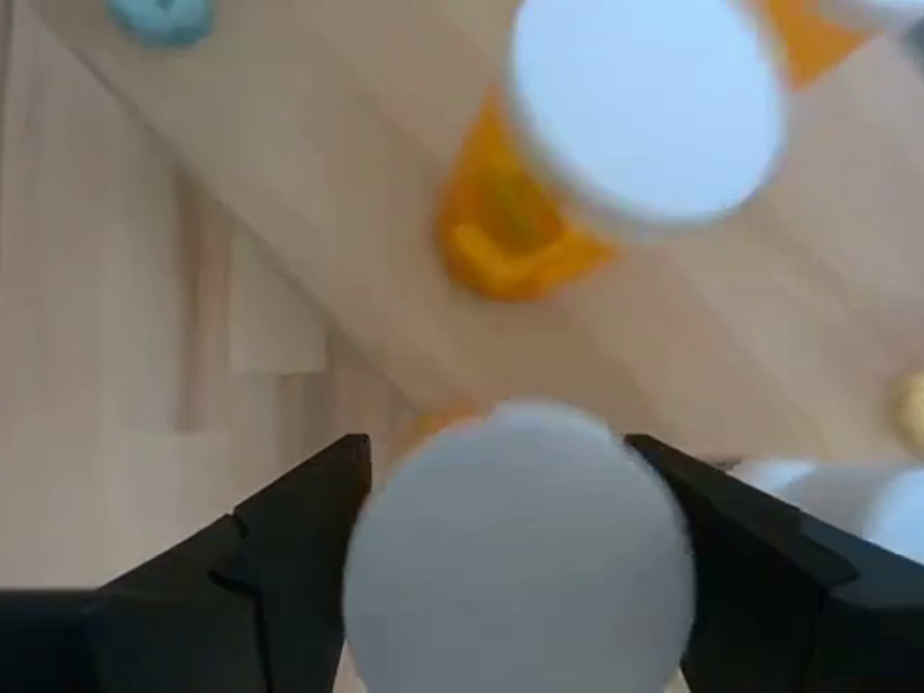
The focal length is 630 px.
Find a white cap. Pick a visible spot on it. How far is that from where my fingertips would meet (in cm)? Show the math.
Where the fingertips would meet: pixel (504, 453), depth ≈ 10.9 cm
White cap: pixel (647, 93), depth ≈ 9.1 cm
Ahead = object depth − fingertip depth = 9.1 − 10.9 = -1.8 cm
Right of the fingertips ≈ 1.9 cm
Down from the fingertips ≈ -5.6 cm
Straight-line distance = √(ahead² + right² + down²) = √((-1.8)² + 1.9² + (-5.6)²) = 6.2 cm
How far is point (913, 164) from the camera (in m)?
0.194
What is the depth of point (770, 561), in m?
0.066
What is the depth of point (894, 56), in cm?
19.8
